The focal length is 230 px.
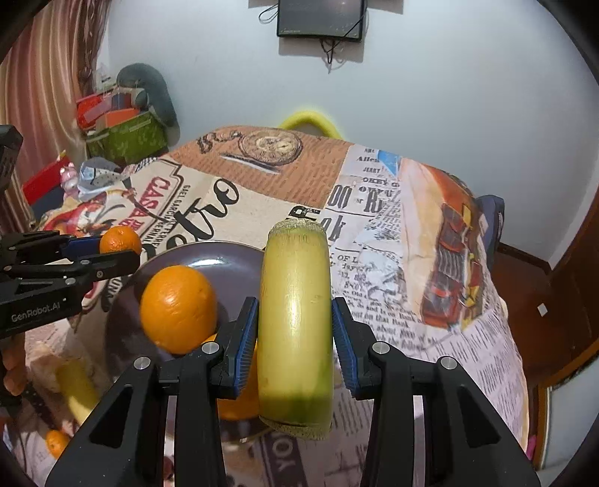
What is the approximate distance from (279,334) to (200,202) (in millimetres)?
296

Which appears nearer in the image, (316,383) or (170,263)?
(316,383)

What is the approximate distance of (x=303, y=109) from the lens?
3.383 ft

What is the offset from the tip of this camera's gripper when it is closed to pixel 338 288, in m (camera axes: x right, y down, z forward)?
(0.046, 0.006, 0.107)

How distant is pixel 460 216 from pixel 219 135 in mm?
494

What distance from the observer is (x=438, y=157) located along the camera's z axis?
0.962m

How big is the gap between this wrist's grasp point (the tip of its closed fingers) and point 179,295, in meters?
0.076

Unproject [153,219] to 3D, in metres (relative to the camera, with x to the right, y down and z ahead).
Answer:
(-0.207, -0.043, 0.298)

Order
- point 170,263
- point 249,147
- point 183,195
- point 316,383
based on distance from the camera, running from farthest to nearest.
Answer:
point 249,147
point 183,195
point 170,263
point 316,383

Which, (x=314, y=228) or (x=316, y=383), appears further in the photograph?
(x=314, y=228)

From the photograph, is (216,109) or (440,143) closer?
(440,143)

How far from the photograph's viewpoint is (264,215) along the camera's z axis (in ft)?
1.070

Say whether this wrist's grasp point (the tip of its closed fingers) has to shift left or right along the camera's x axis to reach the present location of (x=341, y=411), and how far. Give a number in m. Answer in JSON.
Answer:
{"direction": "right", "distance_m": 0.037}

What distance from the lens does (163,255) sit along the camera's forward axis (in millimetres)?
215

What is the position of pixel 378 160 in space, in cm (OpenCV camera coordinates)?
(16.6, -16.8, 40.4)

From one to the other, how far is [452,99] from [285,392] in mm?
1267

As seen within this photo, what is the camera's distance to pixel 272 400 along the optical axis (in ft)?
0.275

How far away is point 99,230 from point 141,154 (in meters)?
1.256

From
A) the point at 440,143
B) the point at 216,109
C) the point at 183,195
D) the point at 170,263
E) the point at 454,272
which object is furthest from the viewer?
the point at 216,109

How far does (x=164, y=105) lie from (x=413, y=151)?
1.451m

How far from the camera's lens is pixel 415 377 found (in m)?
0.062

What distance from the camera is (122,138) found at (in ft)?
3.152

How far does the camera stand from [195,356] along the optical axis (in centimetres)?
6.9

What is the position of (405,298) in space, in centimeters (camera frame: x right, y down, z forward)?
(11.9, 5.4, 22.1)

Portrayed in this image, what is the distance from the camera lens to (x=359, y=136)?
41.28 inches

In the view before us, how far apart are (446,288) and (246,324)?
238mm

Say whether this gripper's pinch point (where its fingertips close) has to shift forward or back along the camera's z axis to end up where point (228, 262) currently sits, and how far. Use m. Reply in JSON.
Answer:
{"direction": "forward", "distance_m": 0.096}
